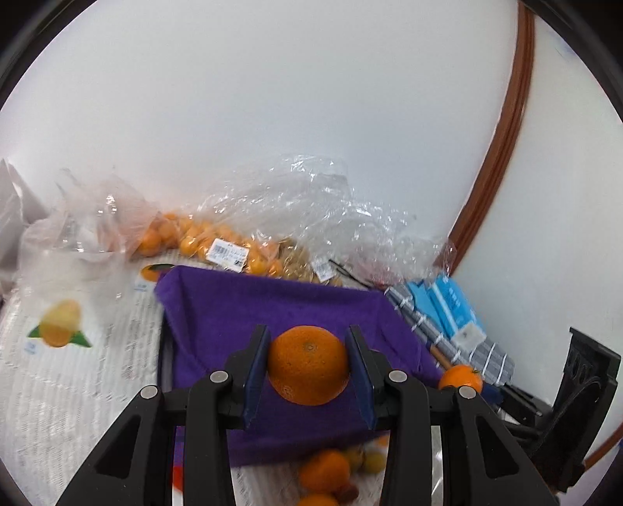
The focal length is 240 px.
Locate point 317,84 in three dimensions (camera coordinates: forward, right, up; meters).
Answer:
(0.324, 0.019, 0.322)

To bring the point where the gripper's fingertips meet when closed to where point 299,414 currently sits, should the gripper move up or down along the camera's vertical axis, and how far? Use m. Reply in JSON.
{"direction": "down", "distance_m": 0.103}

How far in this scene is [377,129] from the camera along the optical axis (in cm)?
40.6

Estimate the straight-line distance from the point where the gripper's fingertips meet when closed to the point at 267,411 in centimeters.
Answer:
11.7

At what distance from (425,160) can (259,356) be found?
22.70 inches

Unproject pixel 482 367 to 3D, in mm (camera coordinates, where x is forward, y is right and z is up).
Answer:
(354, 349, -196)

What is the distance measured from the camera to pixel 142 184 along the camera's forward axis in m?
0.322

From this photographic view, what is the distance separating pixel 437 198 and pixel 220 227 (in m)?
0.543

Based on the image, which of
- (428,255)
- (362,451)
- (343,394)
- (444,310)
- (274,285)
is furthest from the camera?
(428,255)

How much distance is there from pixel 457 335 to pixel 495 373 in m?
0.143

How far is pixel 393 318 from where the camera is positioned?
360mm

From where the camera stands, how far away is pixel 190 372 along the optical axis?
18.2 centimetres

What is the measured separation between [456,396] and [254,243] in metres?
0.344

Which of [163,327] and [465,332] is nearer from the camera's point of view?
[163,327]

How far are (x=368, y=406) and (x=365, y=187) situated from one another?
472 mm

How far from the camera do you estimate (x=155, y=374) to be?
0.174 metres

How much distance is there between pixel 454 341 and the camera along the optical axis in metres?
0.369

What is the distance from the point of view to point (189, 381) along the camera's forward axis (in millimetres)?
175

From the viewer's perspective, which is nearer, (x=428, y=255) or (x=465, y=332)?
(x=465, y=332)

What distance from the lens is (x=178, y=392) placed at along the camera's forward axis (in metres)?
0.071

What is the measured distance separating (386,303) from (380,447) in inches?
9.23

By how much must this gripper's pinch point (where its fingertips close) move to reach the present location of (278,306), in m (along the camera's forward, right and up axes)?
(0.187, -0.039, -0.015)

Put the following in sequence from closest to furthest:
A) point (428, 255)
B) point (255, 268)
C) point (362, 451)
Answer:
point (362, 451)
point (255, 268)
point (428, 255)

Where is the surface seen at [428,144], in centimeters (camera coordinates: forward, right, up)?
(45.8, 28.7, 29.5)

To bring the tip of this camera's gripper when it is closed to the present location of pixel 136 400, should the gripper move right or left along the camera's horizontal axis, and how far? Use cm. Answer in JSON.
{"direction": "left", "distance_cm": 5.8}

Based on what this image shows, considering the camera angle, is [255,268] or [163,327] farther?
[255,268]

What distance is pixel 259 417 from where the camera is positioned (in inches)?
7.11
